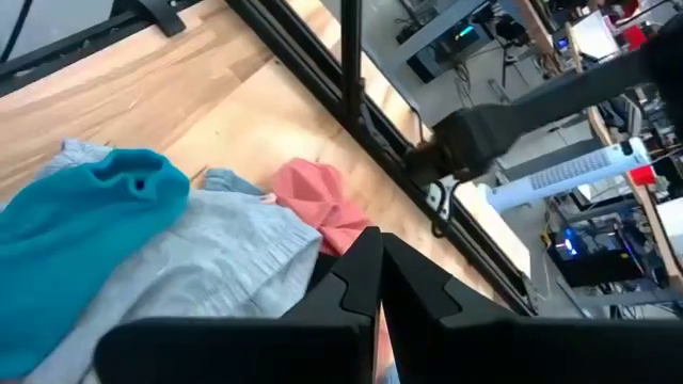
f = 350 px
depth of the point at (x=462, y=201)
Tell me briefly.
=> The distance from the camera to the point at (x=462, y=201) is 23.9in.
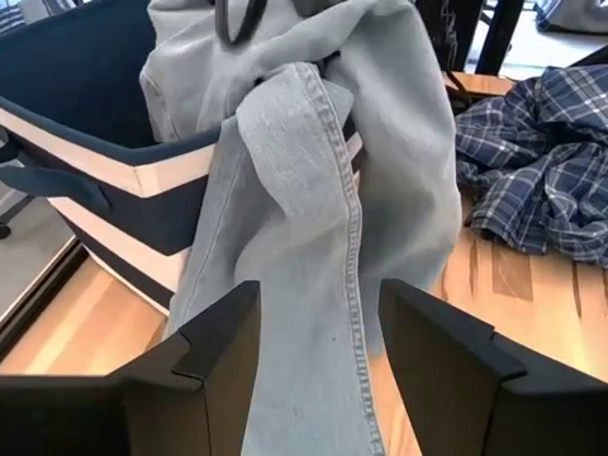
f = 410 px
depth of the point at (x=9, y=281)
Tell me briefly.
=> The distance from the camera to the point at (x=9, y=281) is 63.7in.
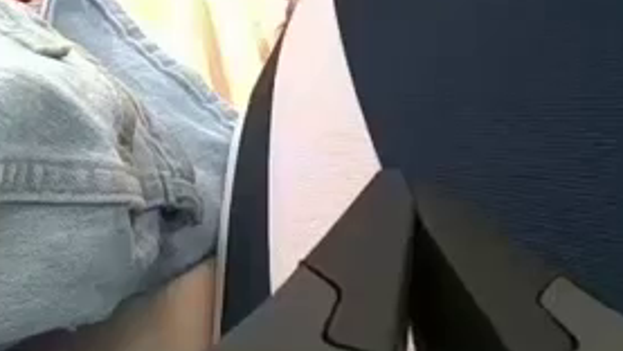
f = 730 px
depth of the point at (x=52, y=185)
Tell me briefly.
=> The distance from the camera to the point at (x=52, y=185) is 7.6in.
